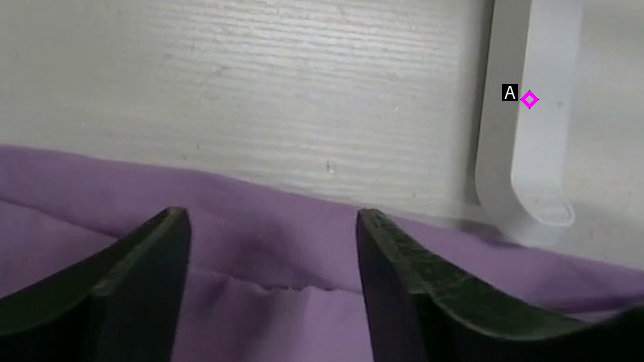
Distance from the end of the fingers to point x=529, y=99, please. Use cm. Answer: 11.7 cm
